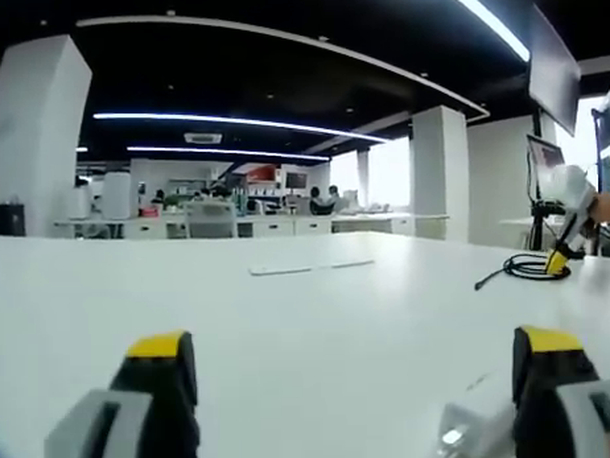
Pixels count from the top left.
What's the distance from my viewpoint to pixel (x=564, y=93)? (Unit: m)
0.624

What's the depth to pixel (x=403, y=207)? (Unit: m)
5.560

How much distance separates the camera from pixel (x=123, y=318)? (Unit: m)
0.288

Which is at less depth: pixel (x=580, y=264) or pixel (x=299, y=95)?
pixel (x=580, y=264)

what is distance of pixel (x=325, y=95) to the camera
(Unit: m)
4.193

Next, the distance between pixel (x=564, y=93) and pixel (x=325, y=95). (Unit: m)
3.998

